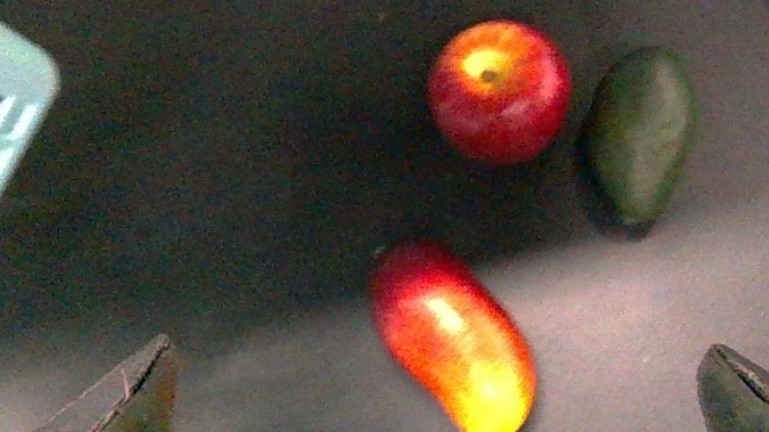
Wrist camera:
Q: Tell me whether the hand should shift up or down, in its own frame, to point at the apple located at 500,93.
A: Down.
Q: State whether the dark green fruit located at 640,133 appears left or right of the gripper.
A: Right.
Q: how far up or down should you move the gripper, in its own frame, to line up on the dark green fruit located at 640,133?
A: 0.06 metres down.
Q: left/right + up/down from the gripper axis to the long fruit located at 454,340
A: 0.03 metres right / 0.15 metres down.
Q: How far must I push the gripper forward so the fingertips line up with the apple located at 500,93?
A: 0.26 metres.
